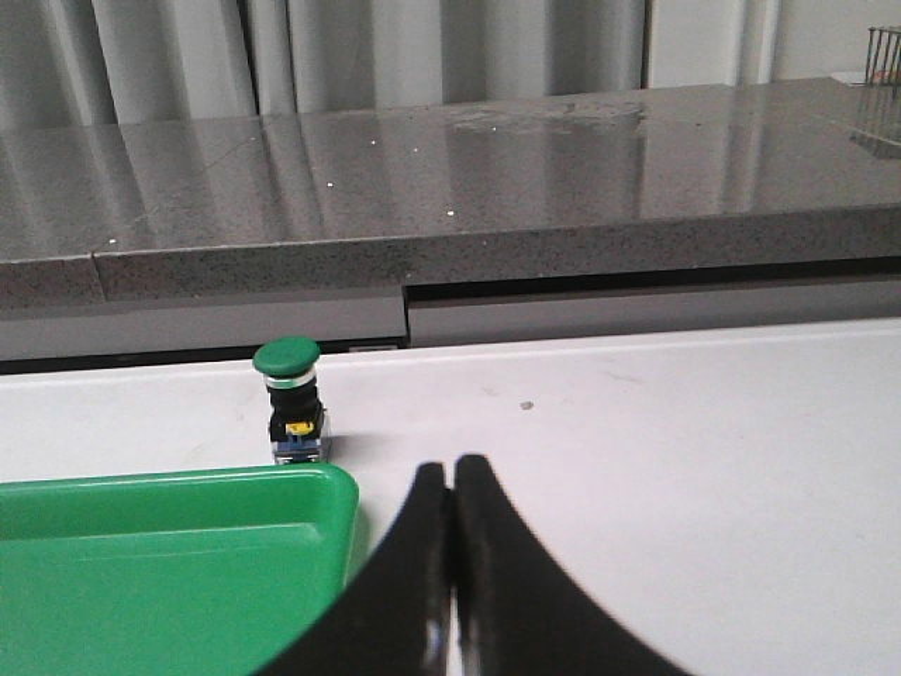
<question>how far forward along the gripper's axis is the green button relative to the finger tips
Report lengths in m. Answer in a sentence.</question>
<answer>To be level with the green button, the gripper must still advance 0.266 metres.</answer>
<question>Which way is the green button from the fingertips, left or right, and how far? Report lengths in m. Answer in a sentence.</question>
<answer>For the fingers to line up with the green button, the hand should shift 0.096 metres left.</answer>
